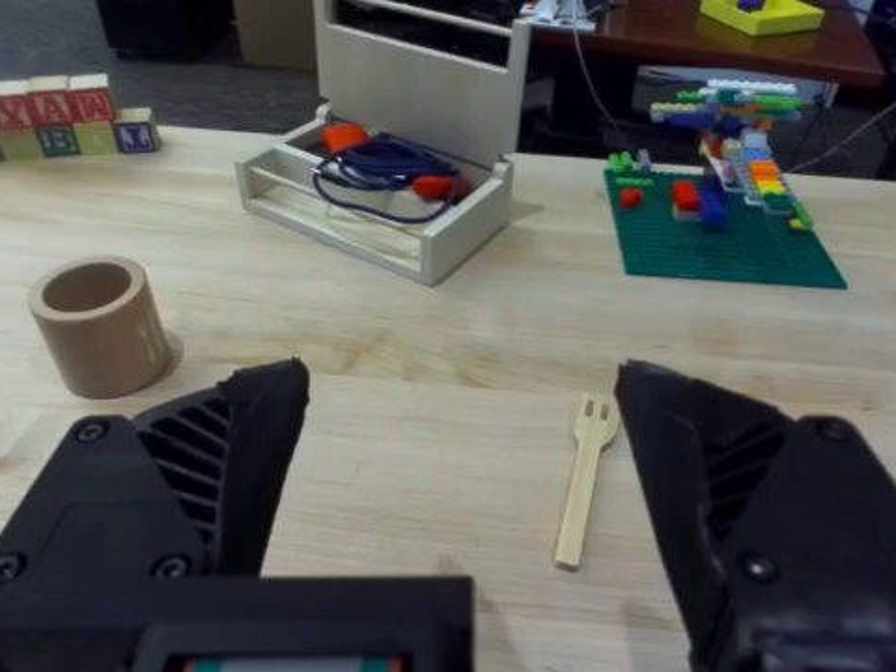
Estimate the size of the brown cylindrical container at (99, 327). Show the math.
Real size ≈ 8.0 cm
Edges: (74, 263), (134, 392)
Apparent size = √((134 - 74)² + (392 - 263)²) = 142 px
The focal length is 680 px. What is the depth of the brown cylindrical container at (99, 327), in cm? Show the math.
Depth = focal length × real size / apparent size = 680 × 8.0 / 142 = 38.3 cm
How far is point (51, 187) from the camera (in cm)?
55.9
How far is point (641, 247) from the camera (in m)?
0.52
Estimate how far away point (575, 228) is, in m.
0.55
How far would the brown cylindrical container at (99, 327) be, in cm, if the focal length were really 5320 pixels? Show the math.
Depth = focal length × real size / apparent size = 5320 × 8.0 / 142 = 299.7 cm
